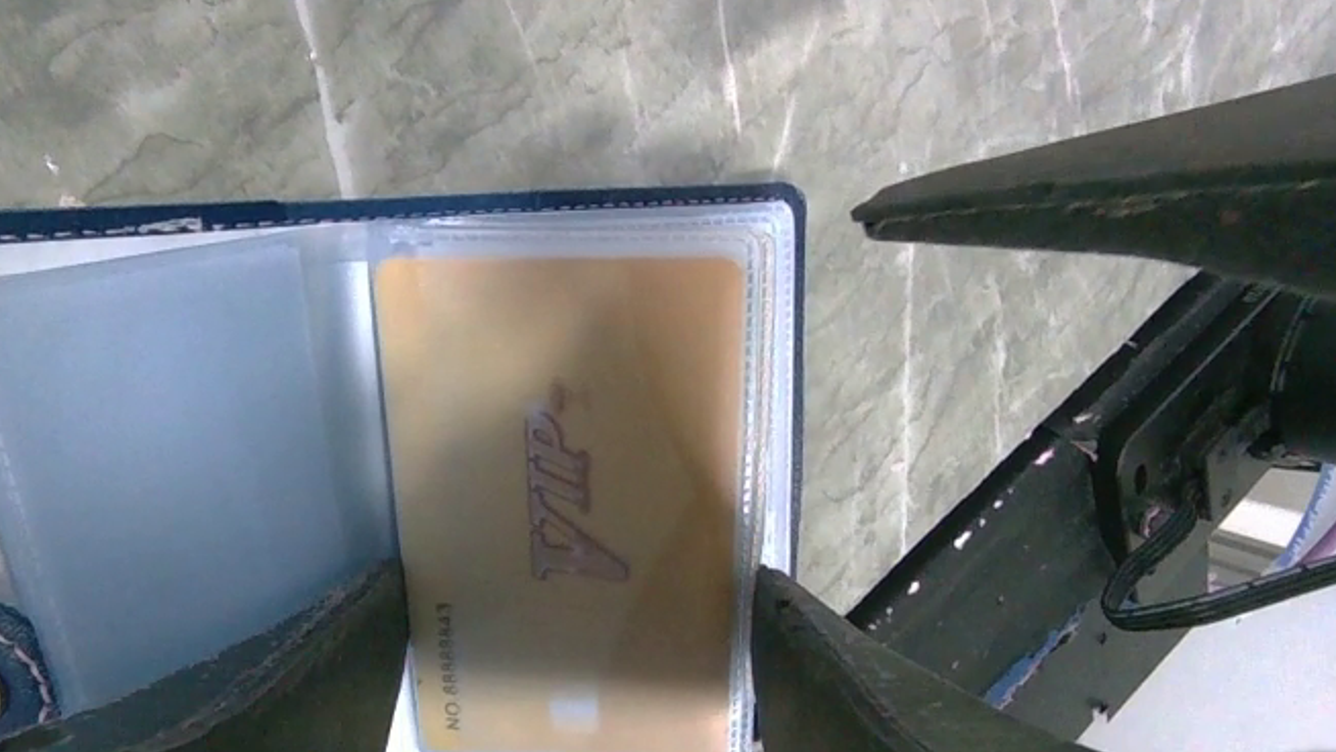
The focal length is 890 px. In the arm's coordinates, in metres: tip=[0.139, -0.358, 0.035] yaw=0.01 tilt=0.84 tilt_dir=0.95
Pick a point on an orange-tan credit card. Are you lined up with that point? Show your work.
Orange-tan credit card: pixel (558, 358)
Going straight down, the gripper lands at: (576, 580)
Offset right in the image ~ -0.008 m
Offset up in the image ~ 0.039 m
Image right, in the arm's axes = (cos(yaw), sin(yaw)) = (cos(0.01), sin(0.01)) = (1.000, 0.010)
Image up, in the arm's axes = (-sin(yaw), cos(yaw)) = (-0.010, 1.000)
Move = offset right * image right + offset up * image up = -0.008 * (1.000, 0.010) + 0.039 * (-0.010, 1.000) = (-0.008, 0.039) m
Goal = tip + move = (0.139, -0.358) + (-0.008, 0.039) = (0.131, -0.319) m
Length of the move = sqrt((-0.008)**2 + 0.039**2) = 0.040 m
Lined up (within 0.02 m)? 0.040 >= 0.02, so no
